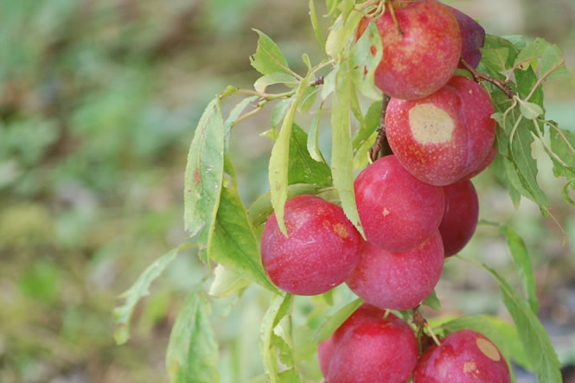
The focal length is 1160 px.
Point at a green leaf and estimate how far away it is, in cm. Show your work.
Position in the image: (343, 145)
Endpoints: (341, 67), (355, 226)
Span in pixels = sqrt((355 - 341)^2 + (226 - 67)^2) = 160 px
True span: about 6.4 cm
Distance = focal length * true span / span in pixels = 1160 * 6.4 / 160 = 46.4 cm
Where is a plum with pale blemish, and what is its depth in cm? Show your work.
Position in the image: (444, 132)
Endpoints: (392, 149), (495, 111)
Span in pixels = sqrt((495 - 392)^2 + (149 - 111)^2) = 110 px
True span: about 4.5 cm
Distance = focal length * true span / span in pixels = 1160 * 4.5 / 110 = 47.5 cm
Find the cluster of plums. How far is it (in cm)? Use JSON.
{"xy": [392, 257], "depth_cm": 49.6}
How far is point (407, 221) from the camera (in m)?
0.477
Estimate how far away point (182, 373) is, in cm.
53.9
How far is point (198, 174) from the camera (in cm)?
47.9
